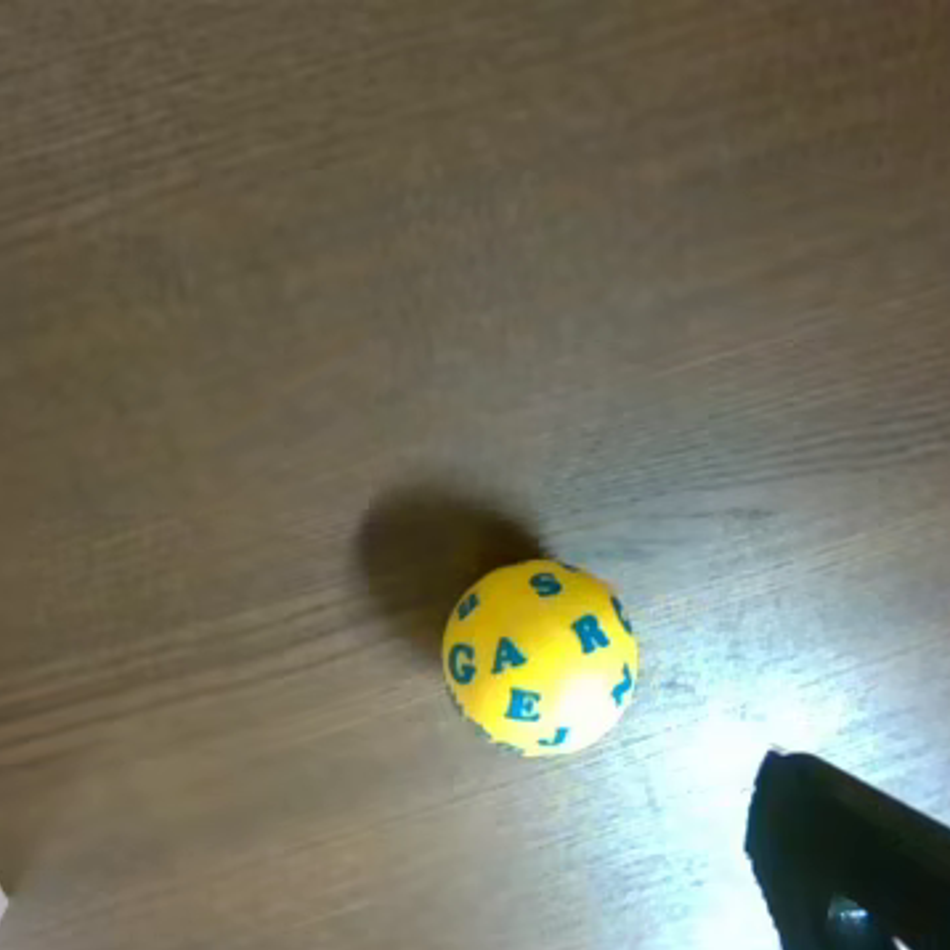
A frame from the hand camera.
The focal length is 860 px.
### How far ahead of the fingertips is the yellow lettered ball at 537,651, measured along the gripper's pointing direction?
The yellow lettered ball at 537,651: 14.8 cm.

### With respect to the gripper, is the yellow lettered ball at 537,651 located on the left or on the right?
Right, that's it.

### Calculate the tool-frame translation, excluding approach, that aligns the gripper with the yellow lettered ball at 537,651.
Go 5.3 cm right and 8.9 cm down.

